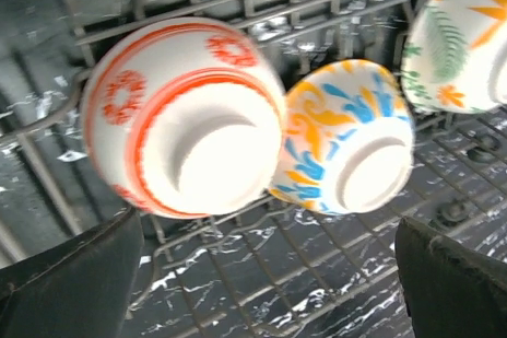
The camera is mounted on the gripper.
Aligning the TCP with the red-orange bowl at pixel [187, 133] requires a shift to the left.
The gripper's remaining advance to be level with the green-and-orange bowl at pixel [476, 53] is 15.3 cm.
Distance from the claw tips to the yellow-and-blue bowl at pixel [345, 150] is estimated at 12.1 cm.
